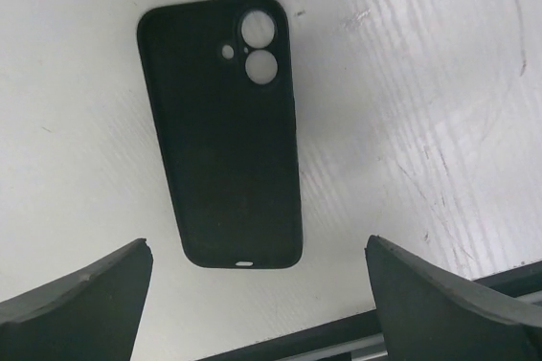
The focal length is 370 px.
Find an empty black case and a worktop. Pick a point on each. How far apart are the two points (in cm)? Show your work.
Empty black case: at (222, 128), depth: about 20.2 cm
Worktop: at (433, 109), depth: about 18.5 cm
Offset across the image: about 10.7 cm
Depth offset = 20.2 - 18.5 = 1.7 cm
Total distance = sqrt(offset across the image^2 + depth offset^2) = sqrt(10.7^2 + 1.7^2) = 10.8 cm
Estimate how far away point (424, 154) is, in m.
0.196
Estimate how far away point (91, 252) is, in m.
0.261
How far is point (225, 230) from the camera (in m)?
0.230
